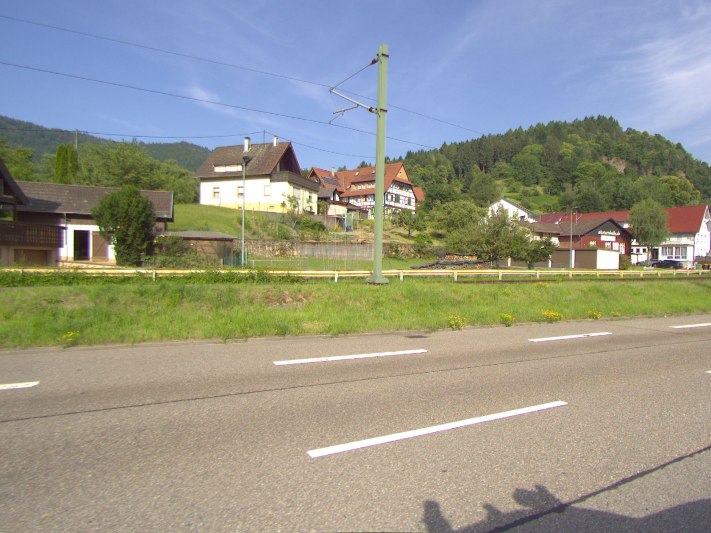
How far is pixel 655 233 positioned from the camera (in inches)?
2635

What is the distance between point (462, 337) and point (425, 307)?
3.39m

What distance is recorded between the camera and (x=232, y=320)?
9105mm

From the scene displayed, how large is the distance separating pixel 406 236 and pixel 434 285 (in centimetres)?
4311

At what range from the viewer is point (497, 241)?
130 ft

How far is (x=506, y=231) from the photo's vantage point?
39.2 metres

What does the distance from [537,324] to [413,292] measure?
3.63m

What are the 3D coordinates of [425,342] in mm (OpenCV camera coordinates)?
(1281, 1342, 7922)

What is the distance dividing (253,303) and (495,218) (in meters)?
34.3

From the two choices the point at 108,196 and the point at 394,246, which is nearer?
the point at 108,196

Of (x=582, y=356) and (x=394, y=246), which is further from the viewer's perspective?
(x=394, y=246)

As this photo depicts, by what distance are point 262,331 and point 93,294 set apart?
3.60m

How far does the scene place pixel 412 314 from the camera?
11.1 m

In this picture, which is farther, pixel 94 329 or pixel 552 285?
pixel 552 285

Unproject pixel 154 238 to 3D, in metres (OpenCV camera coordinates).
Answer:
(-13.39, -1.81, 30.22)

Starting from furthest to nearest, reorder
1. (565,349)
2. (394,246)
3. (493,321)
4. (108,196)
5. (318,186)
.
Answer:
(318,186), (394,246), (108,196), (493,321), (565,349)

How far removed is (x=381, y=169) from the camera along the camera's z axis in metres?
13.8

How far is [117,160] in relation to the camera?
168ft

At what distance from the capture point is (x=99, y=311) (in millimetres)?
8569

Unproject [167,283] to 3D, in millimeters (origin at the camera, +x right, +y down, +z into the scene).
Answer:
(-4345, 381, 10427)

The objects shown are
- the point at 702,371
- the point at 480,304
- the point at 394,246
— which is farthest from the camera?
the point at 394,246

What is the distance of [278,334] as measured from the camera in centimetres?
853

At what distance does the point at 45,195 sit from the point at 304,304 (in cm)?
2856
